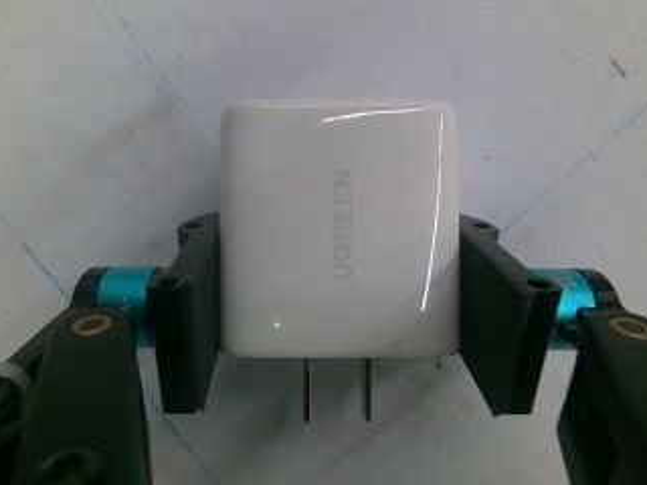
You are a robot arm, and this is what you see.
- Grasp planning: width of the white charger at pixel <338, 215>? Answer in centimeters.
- 4 centimeters
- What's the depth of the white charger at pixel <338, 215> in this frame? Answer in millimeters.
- 76 millimeters
